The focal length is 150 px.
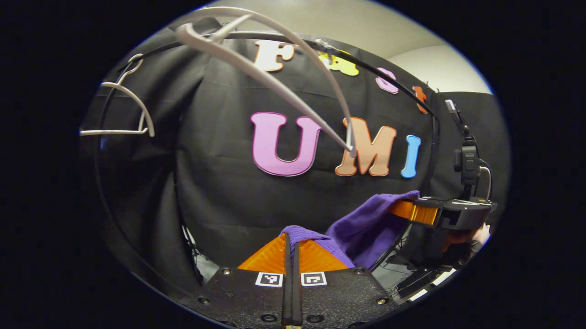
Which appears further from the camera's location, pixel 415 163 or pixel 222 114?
pixel 415 163

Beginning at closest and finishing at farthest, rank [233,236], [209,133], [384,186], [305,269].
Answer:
1. [305,269]
2. [209,133]
3. [233,236]
4. [384,186]

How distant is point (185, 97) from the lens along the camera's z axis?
15.46 inches

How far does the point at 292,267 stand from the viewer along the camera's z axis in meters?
0.079

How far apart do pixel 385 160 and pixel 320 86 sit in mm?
497

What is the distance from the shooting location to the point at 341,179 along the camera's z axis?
62.9 centimetres

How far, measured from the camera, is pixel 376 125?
22.98 inches

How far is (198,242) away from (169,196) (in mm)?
332

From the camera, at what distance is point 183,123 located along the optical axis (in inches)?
17.19

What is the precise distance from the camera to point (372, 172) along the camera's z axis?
62.3 cm

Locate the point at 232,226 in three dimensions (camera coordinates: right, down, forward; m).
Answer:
(-0.271, 0.304, 0.574)

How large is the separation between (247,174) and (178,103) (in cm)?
43.6

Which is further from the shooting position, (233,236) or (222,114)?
(233,236)

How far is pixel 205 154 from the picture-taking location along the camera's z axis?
496 mm

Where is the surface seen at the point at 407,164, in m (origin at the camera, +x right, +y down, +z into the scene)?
(0.624, -0.019, 0.620)

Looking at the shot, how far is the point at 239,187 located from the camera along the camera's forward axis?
0.555m

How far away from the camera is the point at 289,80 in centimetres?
52.6

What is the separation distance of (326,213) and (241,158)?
473 mm

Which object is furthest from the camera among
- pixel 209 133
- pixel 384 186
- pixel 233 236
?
pixel 384 186

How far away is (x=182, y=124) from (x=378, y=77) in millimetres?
1018

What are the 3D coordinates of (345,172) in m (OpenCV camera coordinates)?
(0.233, 0.023, 0.618)

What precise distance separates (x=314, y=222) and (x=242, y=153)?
477mm
